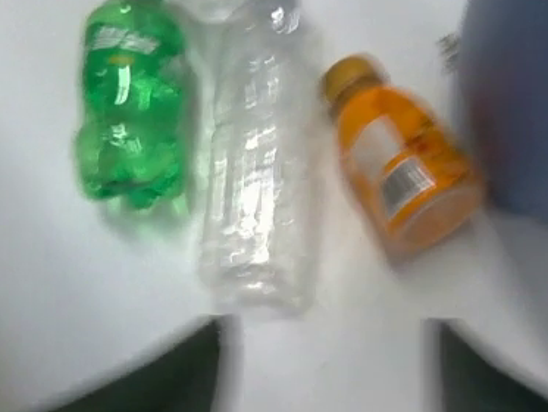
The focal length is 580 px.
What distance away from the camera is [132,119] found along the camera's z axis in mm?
338

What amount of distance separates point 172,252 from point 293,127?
111 mm

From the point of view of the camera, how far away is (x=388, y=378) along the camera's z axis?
328 mm

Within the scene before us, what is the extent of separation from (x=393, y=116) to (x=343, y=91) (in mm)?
44

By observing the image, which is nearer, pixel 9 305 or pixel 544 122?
pixel 544 122

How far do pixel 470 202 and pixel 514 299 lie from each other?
7.2 centimetres

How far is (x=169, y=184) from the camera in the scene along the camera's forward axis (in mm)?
345

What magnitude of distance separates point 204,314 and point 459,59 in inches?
9.19

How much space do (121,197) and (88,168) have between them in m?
0.045

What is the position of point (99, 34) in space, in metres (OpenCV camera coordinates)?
(-0.097, -0.096, 0.349)

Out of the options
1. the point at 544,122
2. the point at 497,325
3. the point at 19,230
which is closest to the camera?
the point at 544,122

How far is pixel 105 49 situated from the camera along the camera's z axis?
1.131 feet

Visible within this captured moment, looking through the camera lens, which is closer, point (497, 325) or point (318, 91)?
point (497, 325)

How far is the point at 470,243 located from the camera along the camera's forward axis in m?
0.352

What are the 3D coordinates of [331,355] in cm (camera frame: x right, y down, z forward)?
(3.4, 8.8, 33.5)

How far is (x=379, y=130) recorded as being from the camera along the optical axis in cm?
31.7

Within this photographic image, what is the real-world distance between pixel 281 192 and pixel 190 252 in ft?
0.222

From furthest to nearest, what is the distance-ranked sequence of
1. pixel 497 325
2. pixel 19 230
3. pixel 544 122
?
pixel 19 230 → pixel 497 325 → pixel 544 122

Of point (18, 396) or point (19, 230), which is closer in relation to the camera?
point (18, 396)

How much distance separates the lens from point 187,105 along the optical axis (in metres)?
0.371

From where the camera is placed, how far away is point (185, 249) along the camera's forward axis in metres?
0.362

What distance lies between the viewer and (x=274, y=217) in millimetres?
366

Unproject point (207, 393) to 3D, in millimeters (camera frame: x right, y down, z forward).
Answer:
(-14, 41, 125)
